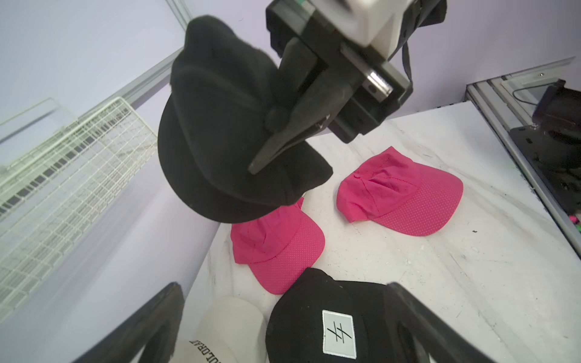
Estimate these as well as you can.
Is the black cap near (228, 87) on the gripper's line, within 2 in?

Nope

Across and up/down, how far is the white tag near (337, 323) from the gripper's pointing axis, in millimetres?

Right: 77 mm; down: 228 mm

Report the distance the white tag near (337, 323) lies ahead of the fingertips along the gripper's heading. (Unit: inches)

4.6 in

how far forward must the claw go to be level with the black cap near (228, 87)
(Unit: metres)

0.074 m

